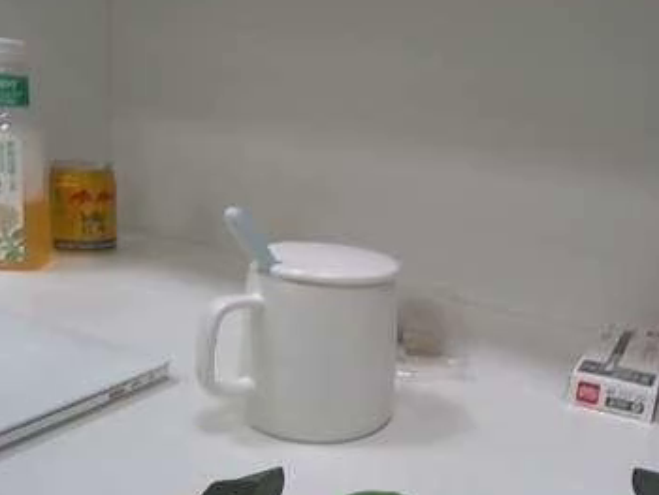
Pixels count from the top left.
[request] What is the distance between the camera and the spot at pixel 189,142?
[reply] 872 mm
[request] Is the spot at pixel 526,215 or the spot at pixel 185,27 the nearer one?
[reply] The spot at pixel 526,215
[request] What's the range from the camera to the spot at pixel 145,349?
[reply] 534 mm
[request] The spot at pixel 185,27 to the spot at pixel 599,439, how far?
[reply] 640 mm
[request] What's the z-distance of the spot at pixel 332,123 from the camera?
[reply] 761 mm
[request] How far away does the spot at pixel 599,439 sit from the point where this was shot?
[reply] 420 mm
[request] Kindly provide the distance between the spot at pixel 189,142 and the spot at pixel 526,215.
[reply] 406 mm
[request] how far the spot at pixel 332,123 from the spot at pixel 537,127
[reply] 215 mm
